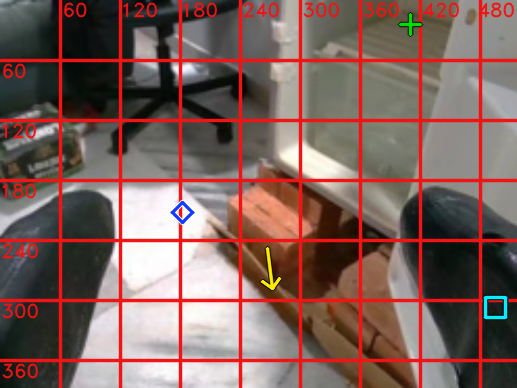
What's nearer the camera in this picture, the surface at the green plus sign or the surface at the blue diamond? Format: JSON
{"estimate": "surface at the green plus sign"}

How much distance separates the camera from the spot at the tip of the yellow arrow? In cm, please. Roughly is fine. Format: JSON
{"estimate_cm": 101}

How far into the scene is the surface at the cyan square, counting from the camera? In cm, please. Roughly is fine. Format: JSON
{"estimate_cm": 7}

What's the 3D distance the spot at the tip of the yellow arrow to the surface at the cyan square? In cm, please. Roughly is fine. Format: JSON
{"estimate_cm": 95}

